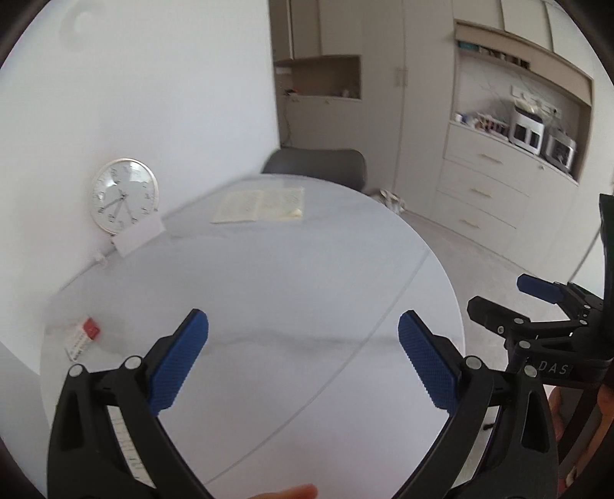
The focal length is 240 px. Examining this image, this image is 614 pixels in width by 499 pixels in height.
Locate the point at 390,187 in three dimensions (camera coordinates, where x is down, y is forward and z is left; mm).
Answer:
(-589, 2055, -819)

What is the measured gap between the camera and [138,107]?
520 millimetres

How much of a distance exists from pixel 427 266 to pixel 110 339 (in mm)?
826

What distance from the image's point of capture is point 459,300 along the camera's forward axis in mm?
1286

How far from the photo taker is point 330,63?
187.3 centimetres

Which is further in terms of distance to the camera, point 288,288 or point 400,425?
point 288,288

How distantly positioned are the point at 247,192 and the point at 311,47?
76.06 inches

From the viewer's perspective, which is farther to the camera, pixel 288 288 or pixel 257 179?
pixel 257 179

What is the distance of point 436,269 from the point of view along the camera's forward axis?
1.765ft

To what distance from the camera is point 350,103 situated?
5.975 ft

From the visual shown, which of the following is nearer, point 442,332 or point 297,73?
point 442,332

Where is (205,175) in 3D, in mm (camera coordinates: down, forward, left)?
(-301, 859, 389)

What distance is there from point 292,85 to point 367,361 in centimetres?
297.9

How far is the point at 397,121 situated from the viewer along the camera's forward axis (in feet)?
5.33

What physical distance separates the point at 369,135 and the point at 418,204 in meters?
0.76

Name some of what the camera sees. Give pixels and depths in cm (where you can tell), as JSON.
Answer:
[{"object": "grey chair", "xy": [314, 167], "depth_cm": 98.7}, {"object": "small red-and-white wrapper", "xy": [82, 336]}, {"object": "white marble table", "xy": [288, 276], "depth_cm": 55.2}, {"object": "open booklet", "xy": [261, 205], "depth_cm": 80.4}, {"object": "white card", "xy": [140, 236], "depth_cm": 66.3}, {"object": "wall clock", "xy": [123, 196], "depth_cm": 60.8}]

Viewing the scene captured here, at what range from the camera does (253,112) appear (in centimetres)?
88.1

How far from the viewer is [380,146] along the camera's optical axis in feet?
6.14
